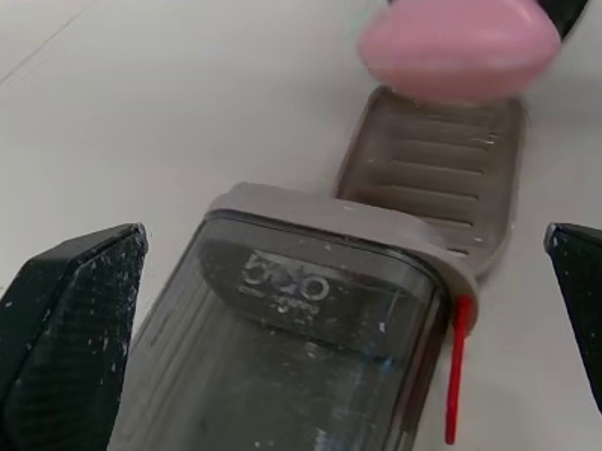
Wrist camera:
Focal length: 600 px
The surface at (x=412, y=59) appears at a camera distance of 0.142 metres.
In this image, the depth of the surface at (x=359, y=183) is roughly 0.179 metres.
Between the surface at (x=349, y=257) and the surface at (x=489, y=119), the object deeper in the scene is the surface at (x=489, y=119).
